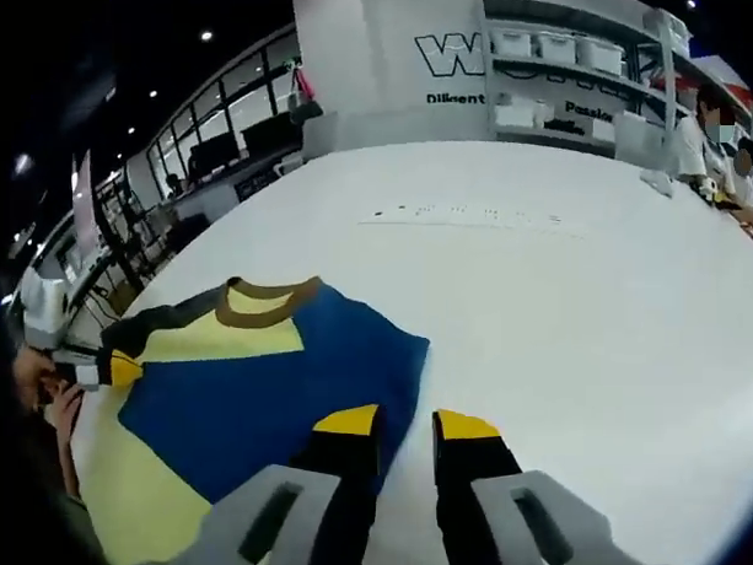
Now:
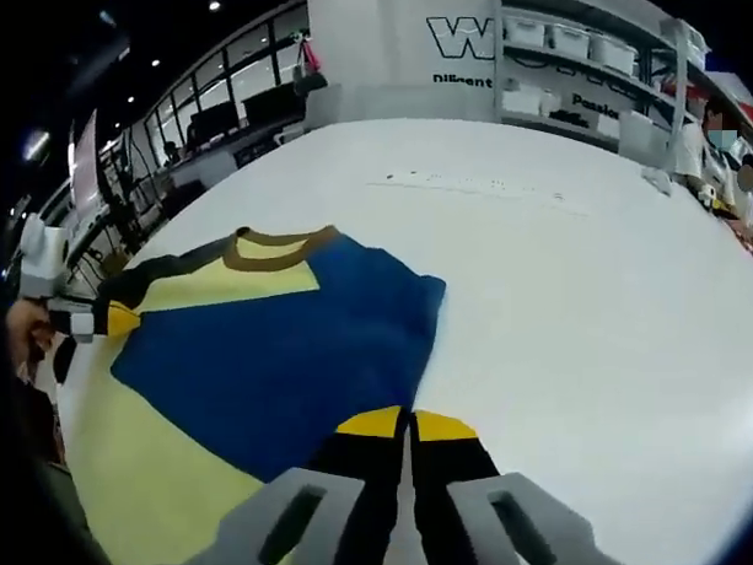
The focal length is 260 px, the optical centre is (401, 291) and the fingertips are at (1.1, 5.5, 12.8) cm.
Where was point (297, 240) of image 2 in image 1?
[284, 293]
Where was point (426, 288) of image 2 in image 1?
[410, 348]
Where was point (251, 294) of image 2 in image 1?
[240, 352]
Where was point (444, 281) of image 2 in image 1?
[427, 339]
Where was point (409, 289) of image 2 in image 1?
[393, 348]
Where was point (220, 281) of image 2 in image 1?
[212, 336]
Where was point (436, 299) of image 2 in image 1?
[419, 359]
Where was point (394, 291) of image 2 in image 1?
[378, 350]
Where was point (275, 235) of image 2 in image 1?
[264, 285]
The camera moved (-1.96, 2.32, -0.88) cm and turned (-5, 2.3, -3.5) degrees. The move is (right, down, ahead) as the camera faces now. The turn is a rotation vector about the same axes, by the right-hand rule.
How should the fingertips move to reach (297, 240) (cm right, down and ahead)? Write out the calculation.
Same point in image 1: (284, 293)
Lens distortion: small
Without the rotation = (284, 293) rotated by (5, -2.3, 3.5) degrees = (271, 262)
Shift in x = 271 - 297 = -26 px
Pixels from centre = 271 - 401 = -130 px
Depth = (focal length * move right - pixels from centre * move ahead) / shift = (260 * (-1.96) - (-130) * (-0.88)) / (-26) = (-509.6 - 114.4) / (-26) = -624 / (-26) = 24.0 cm
Right of the camera ≈ -10.3 cm
Down from the camera ≈ -5.1 cm
Offset = (right, down, depth) - fingertips = (-10.3, -5.1, 24.0) - (1.1, 5.5, 12.8) = (-11.4, -10.6, 11.2) cm
Would closing now pinch that exact spot? no
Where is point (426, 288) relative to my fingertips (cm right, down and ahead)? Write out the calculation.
Same point in image 1: (410, 348)
Lens distortion: small
Without the rotation = (410, 348) rotated by (5, -2.3, 3.5) degrees = (397, 325)
Shift in y = 325 - 288 = 37 px
Pixels from centre = 325 - 291 = 34 px
Depth = (focal length * move down - pixels from centre * move ahead) / shift = (260 * 2.32 - 34 * (-0.88)) / 37 = (603.2 - (-29.92)) / 37 = 633.12 / 37 = 17.1 cm
Right of the camera = (x - centre x) * depth / focal length = (426 - 401) * 17.1 / 260 = 1.6 cm
Down from the camera = (y - centre y) * depth / focal length = (288 - 291) * 17.1 / 260 = -0.2 cm
Offset = (right, down, depth) - fingertips = (1.6, -0.2, 17.1) - (1.1, 5.5, 12.8) = (0.5, -5.7, 4.3) cm
Would closing now pinch that exact spot? no
